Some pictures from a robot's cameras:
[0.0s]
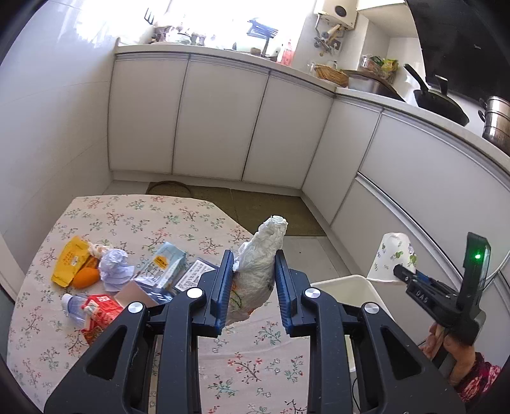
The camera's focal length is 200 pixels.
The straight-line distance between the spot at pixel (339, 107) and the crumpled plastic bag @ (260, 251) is 1.07 m.
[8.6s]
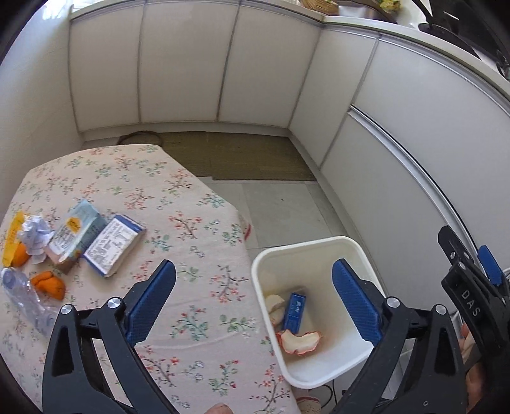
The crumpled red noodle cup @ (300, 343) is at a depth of 0.34 m.
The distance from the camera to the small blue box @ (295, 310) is 0.43 m.
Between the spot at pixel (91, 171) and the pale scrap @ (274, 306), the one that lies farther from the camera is the pale scrap @ (274, 306).
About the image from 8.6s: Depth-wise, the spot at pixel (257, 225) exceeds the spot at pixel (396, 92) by 0.27 m.
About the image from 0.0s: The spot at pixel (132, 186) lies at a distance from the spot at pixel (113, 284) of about 0.87 m.
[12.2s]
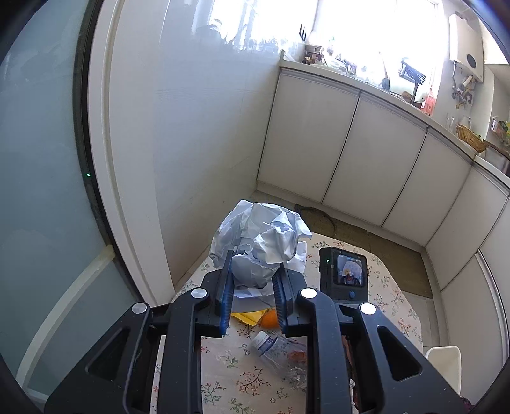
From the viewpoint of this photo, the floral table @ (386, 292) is 0.41 m away.
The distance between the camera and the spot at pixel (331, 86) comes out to 0.72 m.
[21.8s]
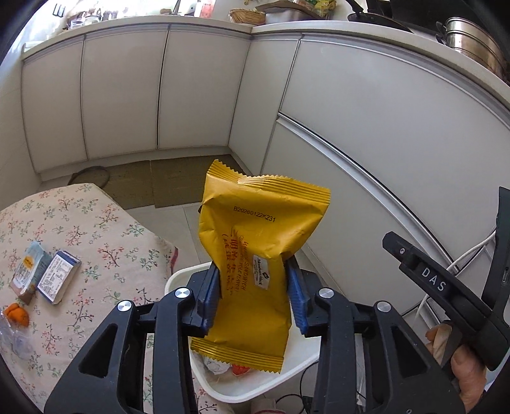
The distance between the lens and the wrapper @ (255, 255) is 0.10 m.
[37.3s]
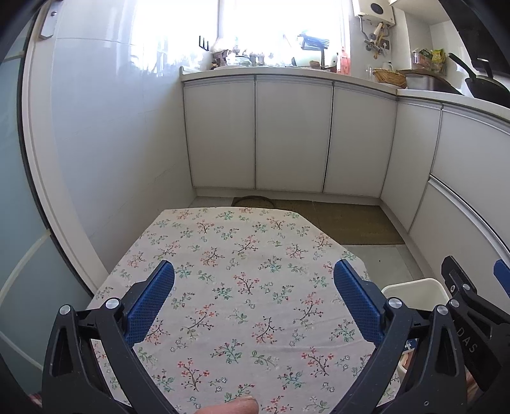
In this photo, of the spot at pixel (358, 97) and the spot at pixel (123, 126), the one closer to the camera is the spot at pixel (123, 126).
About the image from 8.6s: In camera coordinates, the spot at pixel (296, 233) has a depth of 0.67 m.
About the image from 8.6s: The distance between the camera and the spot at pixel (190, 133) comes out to 0.93 m.
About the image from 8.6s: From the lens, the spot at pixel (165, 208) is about 0.30 m away.
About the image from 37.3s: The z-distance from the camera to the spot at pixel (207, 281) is 0.38 m.
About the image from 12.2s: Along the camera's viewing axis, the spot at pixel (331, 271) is 0.24 m out.
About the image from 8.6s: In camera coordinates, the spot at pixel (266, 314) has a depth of 0.22 m.
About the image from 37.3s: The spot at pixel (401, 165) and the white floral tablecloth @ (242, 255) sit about 0.95 m from each other.
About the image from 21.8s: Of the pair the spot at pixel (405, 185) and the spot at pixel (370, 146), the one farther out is the spot at pixel (370, 146).
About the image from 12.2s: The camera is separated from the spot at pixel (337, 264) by 0.24 m.
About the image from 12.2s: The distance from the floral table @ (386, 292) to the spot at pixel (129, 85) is 0.64 m.
